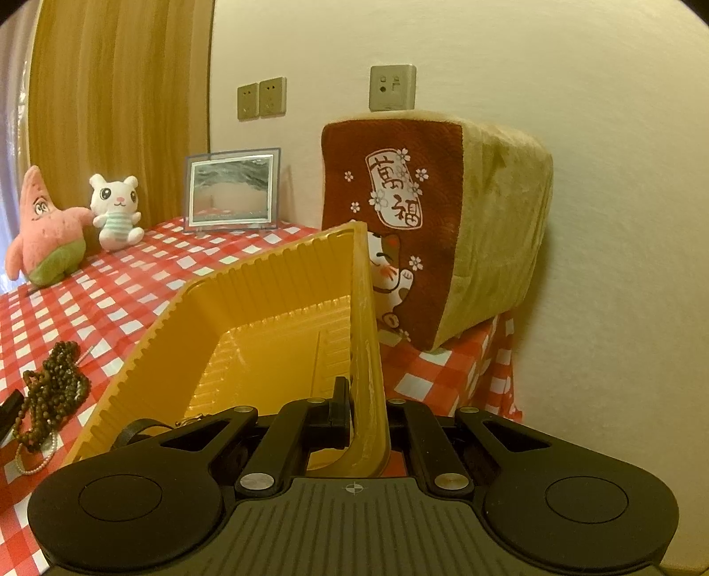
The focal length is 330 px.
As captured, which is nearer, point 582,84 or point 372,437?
point 372,437

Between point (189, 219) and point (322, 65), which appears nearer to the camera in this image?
point (322, 65)

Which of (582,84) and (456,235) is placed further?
(582,84)

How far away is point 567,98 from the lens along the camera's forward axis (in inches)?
12.83

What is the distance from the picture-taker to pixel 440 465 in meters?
0.06

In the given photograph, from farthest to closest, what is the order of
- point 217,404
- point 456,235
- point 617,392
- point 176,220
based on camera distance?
point 176,220 > point 617,392 > point 456,235 > point 217,404

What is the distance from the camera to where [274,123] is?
2.106 feet

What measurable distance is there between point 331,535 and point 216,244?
25.38 inches

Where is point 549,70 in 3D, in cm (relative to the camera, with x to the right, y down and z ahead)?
(28.0, -33.6, 32.1)

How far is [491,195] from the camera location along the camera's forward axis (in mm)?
261

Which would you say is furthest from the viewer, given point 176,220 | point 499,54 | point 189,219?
point 176,220

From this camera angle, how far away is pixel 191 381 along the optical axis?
26.2 centimetres

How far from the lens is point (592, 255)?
15.66 inches

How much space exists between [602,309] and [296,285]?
45.6 cm

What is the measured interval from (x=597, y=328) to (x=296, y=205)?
63.8 centimetres

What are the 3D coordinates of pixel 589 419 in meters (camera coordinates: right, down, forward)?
(0.441, 0.214, 0.479)

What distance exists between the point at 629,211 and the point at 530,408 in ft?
1.31

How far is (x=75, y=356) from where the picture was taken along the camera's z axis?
0.30 meters

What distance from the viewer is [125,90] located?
516 millimetres

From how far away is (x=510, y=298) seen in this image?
36.9cm

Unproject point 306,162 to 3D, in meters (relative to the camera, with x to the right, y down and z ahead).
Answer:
(-0.097, -0.295, 0.636)

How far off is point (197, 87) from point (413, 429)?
0.97 meters

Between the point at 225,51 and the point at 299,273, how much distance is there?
761 millimetres
